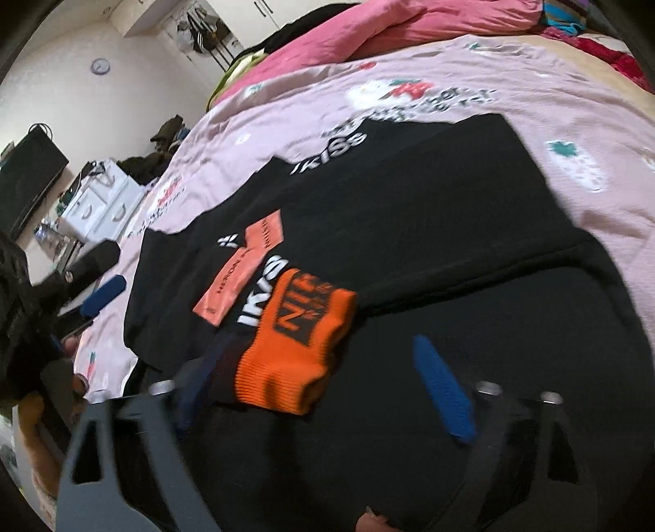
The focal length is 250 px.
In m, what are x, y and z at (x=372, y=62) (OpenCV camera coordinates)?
(0.115, -0.512, 0.457)

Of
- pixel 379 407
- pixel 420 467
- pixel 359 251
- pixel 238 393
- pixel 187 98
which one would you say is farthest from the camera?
pixel 187 98

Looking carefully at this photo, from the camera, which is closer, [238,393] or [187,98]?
[238,393]

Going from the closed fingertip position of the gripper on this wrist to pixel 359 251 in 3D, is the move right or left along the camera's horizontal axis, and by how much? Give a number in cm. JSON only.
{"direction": "right", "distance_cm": 2.1}

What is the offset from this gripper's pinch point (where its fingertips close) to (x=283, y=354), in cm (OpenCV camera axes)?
(-2.5, 1.2, 0.5)

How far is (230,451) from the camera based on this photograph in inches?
4.69

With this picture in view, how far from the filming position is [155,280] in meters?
0.244

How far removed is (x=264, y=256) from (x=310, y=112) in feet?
1.109

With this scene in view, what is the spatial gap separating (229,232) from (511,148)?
0.942 feet

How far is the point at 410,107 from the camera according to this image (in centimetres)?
26.4

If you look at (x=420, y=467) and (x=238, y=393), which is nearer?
(x=420, y=467)

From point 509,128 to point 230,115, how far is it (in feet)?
2.089

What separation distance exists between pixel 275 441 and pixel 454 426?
0.327 ft

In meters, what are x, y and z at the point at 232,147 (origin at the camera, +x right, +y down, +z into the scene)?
(-0.189, -0.246, 0.441)

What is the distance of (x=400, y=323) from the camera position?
0.414ft

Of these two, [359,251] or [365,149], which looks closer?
[359,251]

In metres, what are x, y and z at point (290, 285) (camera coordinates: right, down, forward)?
(-0.022, 0.010, 0.156)

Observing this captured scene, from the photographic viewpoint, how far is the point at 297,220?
0.215 m

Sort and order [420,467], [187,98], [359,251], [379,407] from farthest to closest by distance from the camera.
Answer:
1. [187,98]
2. [359,251]
3. [379,407]
4. [420,467]

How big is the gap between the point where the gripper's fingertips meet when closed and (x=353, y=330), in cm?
1.6

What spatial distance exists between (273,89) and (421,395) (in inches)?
27.17

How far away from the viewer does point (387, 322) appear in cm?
13.0

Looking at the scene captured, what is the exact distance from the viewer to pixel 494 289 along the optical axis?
0.364ft

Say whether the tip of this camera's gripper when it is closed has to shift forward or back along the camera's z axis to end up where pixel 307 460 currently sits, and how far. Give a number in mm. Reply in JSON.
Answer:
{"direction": "back", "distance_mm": 27}

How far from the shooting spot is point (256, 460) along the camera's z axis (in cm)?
11.1

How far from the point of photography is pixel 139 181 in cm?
134.1

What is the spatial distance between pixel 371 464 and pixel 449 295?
0.314 ft
